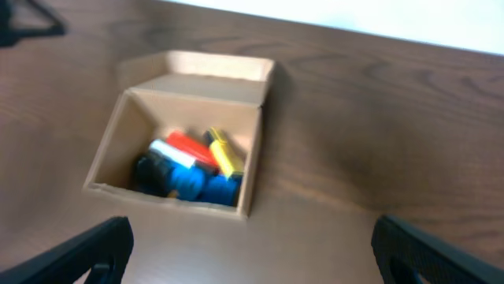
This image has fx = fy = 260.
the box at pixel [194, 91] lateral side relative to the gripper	Left.
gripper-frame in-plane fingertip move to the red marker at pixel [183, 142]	Left: 11 cm, down: 10 cm.
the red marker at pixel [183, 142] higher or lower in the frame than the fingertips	Higher.
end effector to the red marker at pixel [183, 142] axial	29 cm.
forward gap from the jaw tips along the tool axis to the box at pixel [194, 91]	30 cm.
